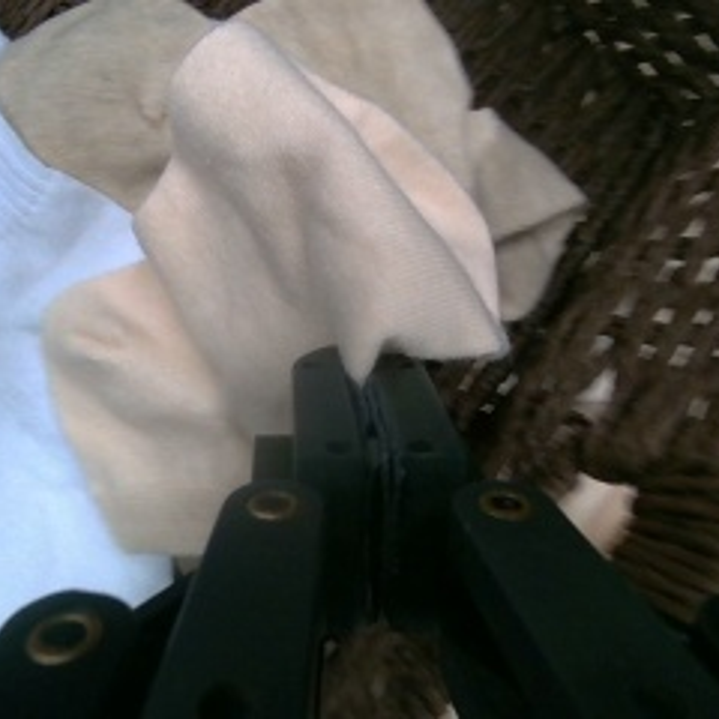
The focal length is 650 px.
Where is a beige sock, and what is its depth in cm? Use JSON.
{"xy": [316, 232], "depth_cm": 10.9}
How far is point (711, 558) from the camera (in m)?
0.11
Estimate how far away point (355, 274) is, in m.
0.11
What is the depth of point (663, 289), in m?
0.16
